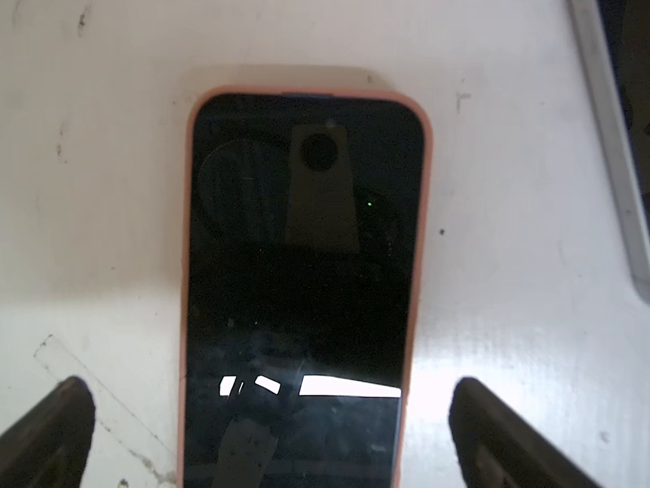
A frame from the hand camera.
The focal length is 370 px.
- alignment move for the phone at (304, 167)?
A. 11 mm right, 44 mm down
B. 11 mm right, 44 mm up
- B
